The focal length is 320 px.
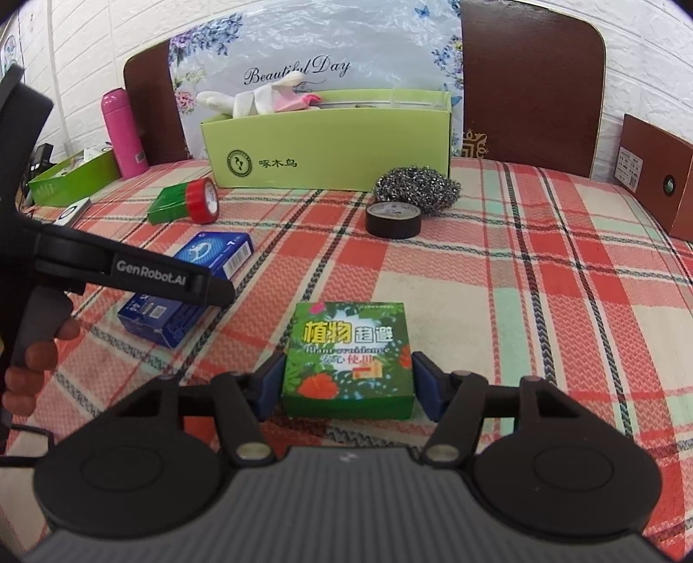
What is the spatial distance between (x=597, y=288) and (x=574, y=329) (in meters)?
0.060

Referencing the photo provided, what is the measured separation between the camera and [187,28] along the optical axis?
0.392 meters

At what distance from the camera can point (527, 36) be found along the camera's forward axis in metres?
0.279

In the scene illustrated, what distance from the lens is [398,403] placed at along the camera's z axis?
12.0 cm

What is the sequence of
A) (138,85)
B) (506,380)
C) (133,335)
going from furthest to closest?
(138,85) → (133,335) → (506,380)

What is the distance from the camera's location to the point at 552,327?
6.85 inches

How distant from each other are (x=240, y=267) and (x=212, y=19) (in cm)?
47.8

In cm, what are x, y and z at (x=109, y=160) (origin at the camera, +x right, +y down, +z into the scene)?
(-50.0, -25.4, 50.8)

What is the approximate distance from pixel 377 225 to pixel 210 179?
18.2 centimetres

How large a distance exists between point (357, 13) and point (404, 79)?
0.118m

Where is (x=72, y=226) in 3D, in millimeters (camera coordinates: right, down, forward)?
(-430, -84, 362)

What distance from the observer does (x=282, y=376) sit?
124 millimetres

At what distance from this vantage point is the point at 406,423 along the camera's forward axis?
130 mm

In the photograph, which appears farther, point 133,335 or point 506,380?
point 133,335

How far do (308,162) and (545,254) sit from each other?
9.64 inches

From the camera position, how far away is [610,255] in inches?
8.71

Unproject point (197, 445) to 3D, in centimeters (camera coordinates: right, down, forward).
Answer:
(-3.0, 3.3, 5.4)

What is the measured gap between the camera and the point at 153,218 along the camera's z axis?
0.319 m

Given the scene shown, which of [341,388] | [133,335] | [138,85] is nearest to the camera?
[341,388]

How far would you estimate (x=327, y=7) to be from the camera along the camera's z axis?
0.327 m

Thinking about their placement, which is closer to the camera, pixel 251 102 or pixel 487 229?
pixel 487 229

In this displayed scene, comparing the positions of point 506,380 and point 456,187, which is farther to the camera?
point 456,187

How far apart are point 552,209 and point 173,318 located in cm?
33.9
